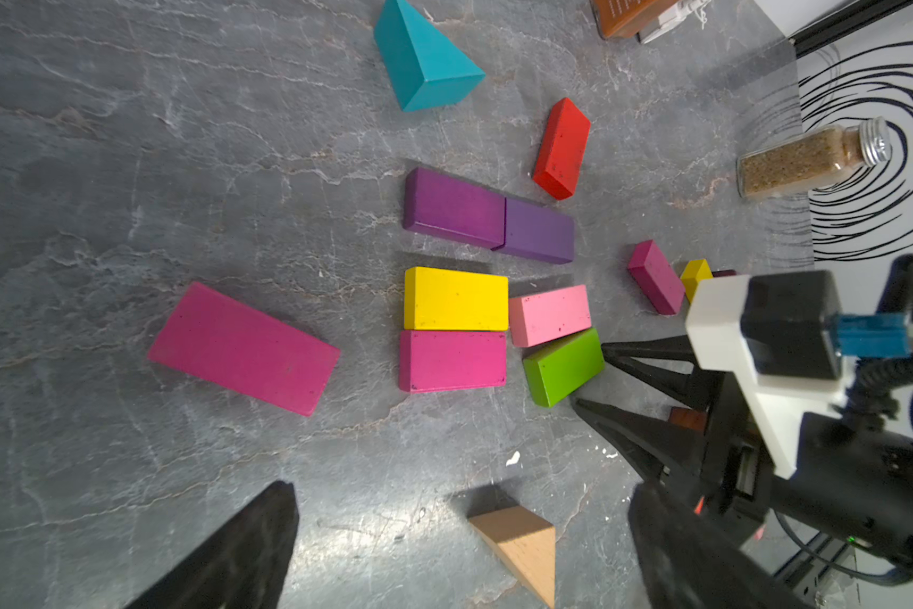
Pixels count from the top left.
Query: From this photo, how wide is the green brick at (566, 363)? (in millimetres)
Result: ~34 millimetres
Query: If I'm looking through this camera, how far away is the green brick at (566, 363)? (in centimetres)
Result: ~23 centimetres
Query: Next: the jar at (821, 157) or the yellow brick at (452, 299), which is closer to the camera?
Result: The yellow brick
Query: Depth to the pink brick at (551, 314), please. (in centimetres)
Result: ~23 centimetres
